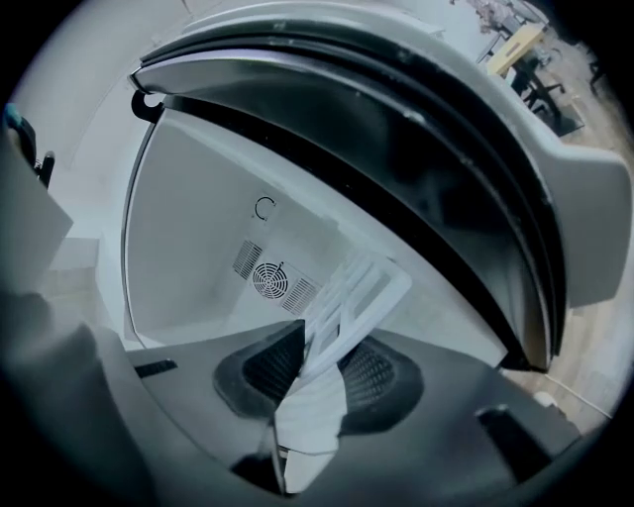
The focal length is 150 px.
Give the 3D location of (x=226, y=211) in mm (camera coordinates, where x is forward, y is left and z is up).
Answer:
(237, 162, 69)

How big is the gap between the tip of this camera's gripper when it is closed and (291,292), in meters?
0.20

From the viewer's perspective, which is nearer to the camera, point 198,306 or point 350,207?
point 350,207

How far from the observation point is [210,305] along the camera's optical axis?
12.45 inches

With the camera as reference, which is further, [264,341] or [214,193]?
[214,193]

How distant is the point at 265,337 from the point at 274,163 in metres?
0.09

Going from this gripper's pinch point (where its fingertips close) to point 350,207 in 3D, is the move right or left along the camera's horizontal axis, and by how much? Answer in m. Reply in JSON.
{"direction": "right", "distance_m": 0.022}

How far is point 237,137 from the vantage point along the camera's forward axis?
0.214 ft

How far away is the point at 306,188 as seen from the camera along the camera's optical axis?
7.3 centimetres

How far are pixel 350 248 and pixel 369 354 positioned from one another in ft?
0.70

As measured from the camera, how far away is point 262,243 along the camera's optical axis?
0.947ft

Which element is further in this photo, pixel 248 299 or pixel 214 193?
pixel 248 299

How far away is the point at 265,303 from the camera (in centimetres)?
31.4

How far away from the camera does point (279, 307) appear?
310 millimetres

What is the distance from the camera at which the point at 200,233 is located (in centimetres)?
21.2

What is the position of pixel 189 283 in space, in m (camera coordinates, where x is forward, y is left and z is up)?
(0.246, 0.260, -0.068)

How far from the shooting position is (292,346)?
9.0cm

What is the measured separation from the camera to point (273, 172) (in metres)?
0.08

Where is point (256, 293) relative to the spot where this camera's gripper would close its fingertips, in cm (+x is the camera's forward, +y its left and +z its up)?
(20.6, 13.0, -4.3)

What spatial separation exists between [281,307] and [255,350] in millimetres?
264

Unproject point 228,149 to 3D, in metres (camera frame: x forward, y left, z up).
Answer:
(0.079, 0.059, 0.067)

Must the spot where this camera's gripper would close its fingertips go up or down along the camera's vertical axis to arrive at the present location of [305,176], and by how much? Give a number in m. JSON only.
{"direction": "up", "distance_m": 0.087}

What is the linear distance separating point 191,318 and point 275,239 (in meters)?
0.27

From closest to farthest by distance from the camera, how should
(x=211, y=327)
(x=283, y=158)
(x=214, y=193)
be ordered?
(x=283, y=158)
(x=214, y=193)
(x=211, y=327)

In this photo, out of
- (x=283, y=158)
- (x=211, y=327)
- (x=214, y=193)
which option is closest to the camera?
(x=283, y=158)

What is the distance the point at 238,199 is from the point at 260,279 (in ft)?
0.54

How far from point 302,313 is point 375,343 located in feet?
0.85
